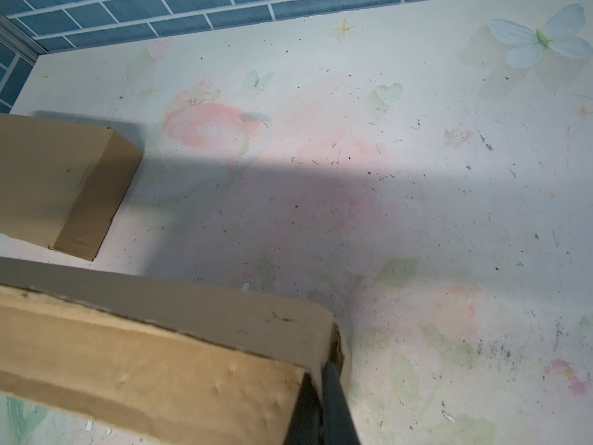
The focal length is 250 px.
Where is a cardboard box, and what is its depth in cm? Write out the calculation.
Location: (43, 173)
Edges: (23, 239), (59, 121)
Size in pixels = √((59 - 23)² + (239 - 121)²) = 123 px
True size ≈ 16.4 cm
Depth = focal length × true size / size in pixels = 250 × 16.4 / 123 = 33.3 cm
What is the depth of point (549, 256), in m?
0.241
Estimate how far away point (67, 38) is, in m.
0.533
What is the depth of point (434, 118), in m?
0.306
